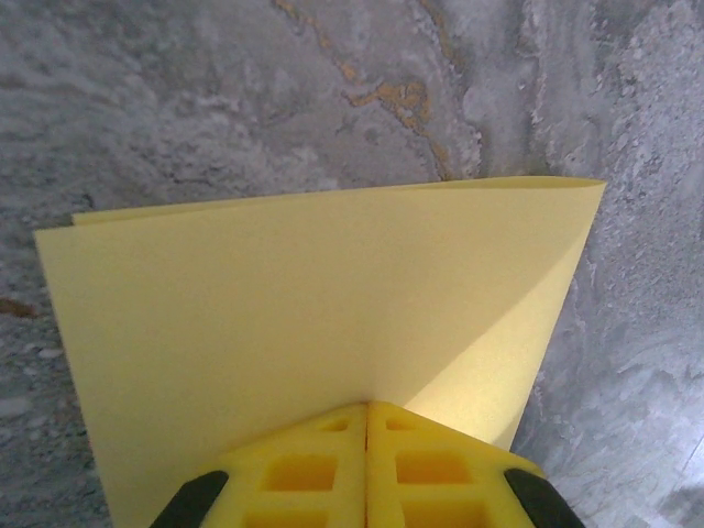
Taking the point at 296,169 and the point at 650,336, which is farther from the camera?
the point at 650,336

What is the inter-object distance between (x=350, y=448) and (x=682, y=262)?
147mm

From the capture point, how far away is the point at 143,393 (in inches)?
2.46

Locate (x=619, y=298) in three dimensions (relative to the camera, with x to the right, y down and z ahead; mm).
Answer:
(84, 11, 137)

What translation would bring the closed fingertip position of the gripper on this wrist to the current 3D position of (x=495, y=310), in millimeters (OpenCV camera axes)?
(29, -25, 2)

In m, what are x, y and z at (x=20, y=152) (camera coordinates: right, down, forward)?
(-0.035, -0.012, 0.045)

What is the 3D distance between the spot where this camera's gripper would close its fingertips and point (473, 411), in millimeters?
33

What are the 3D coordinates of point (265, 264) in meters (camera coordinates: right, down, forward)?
(-0.014, 0.000, 0.064)

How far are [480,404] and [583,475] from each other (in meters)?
0.128

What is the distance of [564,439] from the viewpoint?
0.163m

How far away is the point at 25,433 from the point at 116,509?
0.071 feet

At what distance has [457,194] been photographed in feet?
0.249

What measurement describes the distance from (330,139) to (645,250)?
0.384ft

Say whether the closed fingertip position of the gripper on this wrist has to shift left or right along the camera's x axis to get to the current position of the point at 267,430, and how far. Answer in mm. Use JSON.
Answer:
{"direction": "left", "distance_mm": 18}

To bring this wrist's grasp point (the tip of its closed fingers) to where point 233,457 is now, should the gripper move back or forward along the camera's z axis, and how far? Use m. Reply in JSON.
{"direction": "back", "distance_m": 0.026}

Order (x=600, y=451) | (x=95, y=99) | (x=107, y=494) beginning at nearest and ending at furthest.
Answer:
(x=95, y=99)
(x=107, y=494)
(x=600, y=451)

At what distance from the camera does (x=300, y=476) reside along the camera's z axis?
71 mm

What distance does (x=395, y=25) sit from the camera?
6.0 centimetres

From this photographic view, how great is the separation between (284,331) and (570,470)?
0.557 ft

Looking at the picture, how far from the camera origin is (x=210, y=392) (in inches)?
2.69

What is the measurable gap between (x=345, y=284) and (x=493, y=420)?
7.1cm

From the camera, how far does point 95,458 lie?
0.063 metres

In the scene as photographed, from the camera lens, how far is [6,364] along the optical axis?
5.2 cm

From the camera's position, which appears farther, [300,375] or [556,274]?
[556,274]

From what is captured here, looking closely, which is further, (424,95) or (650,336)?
(650,336)

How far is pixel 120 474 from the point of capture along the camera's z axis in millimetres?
67

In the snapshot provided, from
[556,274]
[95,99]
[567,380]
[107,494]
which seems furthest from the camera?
[567,380]
